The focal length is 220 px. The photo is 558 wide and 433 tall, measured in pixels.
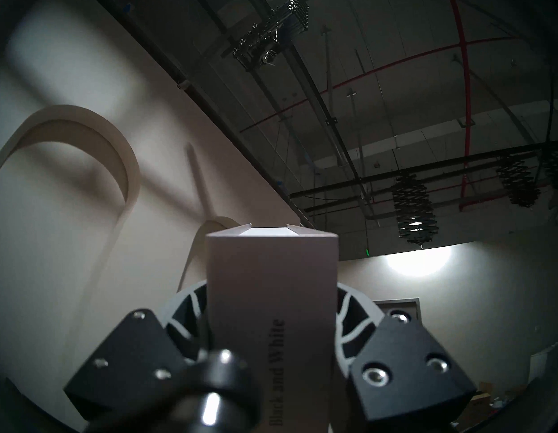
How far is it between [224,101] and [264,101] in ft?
2.405

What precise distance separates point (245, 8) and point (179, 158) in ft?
8.554

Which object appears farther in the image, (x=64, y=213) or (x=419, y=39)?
(x=419, y=39)

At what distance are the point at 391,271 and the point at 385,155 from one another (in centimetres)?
259.1

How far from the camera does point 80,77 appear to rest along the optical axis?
3.373ft

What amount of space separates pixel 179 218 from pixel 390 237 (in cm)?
563.0

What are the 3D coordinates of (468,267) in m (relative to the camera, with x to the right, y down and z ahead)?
(3.242, 0.884, 3.275)

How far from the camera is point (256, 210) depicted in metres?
2.411

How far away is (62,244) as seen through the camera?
1.007 meters

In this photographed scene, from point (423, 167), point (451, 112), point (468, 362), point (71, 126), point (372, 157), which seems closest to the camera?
point (71, 126)

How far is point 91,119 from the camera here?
1.159 metres

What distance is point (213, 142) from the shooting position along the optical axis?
2.012 meters

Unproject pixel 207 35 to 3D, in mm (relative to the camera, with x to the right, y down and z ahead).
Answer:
(-1042, -2661, 2778)

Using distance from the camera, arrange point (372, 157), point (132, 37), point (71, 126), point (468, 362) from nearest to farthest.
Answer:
point (71, 126) < point (132, 37) < point (468, 362) < point (372, 157)

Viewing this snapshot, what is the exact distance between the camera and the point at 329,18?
2.795 m

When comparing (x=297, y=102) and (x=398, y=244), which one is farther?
(x=398, y=244)

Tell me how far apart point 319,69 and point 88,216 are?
3.850 m

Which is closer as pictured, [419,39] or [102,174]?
[102,174]

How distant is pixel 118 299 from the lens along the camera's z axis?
107.2 cm

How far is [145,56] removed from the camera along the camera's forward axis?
4.863 feet

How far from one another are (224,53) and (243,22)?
82.03 inches

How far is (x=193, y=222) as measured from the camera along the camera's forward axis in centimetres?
163.7

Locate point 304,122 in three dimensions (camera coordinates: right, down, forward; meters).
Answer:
(0.486, -1.773, 4.031)
